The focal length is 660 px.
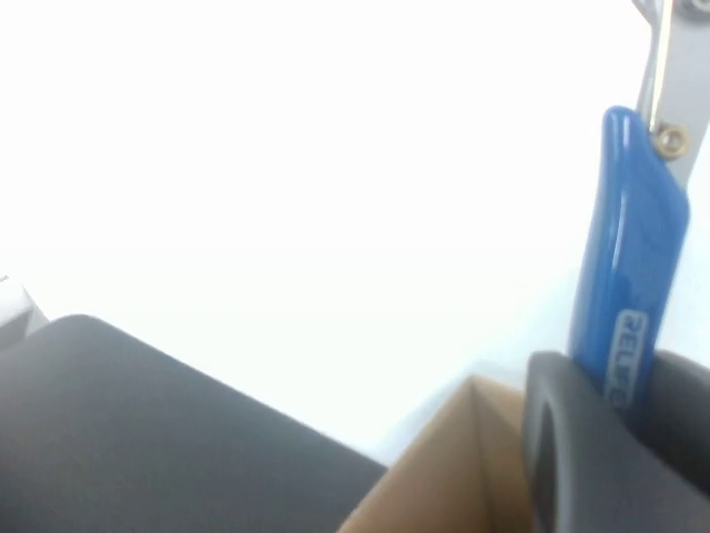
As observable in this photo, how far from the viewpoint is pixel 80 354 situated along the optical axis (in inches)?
24.37

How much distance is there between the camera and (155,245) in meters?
0.51

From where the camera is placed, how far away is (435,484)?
29.6cm

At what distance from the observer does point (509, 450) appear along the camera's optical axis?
1.063 ft

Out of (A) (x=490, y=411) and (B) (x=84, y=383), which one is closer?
(A) (x=490, y=411)

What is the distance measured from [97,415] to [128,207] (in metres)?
0.17

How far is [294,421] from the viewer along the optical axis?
1.651 ft

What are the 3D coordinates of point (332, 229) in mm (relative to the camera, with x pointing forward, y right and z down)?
(378, -8, -25)

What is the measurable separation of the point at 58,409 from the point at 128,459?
3.99 inches

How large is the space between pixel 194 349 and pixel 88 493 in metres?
0.14

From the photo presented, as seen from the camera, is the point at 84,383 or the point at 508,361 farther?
the point at 84,383

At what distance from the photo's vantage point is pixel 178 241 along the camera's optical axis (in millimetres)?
488

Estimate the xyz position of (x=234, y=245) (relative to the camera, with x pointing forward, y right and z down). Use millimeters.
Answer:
(447, -74, -19)

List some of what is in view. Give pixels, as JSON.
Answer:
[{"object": "blue handle", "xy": [628, 244]}]

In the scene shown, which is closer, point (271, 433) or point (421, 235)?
point (421, 235)

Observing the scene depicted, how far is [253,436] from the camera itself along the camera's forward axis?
49.4cm

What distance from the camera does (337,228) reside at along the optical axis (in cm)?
37.4

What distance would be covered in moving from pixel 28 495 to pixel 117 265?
191 mm
